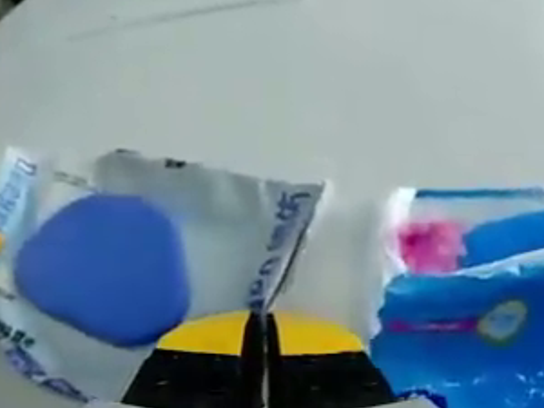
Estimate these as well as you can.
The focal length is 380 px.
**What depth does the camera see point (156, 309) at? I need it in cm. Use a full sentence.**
The estimated depth of point (156, 309) from the camera is 15.0 cm.

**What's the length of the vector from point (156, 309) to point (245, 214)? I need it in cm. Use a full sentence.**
From point (156, 309) to point (245, 214) it is 5.6 cm.

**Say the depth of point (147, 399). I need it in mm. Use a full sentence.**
Point (147, 399) has a depth from the camera of 67 mm.

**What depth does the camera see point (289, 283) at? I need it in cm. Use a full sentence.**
The distance between the lens and point (289, 283) is 15.8 cm.

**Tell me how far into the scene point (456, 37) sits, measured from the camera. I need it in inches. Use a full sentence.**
Measured from the camera, point (456, 37) is 8.7 in away.

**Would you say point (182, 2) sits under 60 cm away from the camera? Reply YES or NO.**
YES.

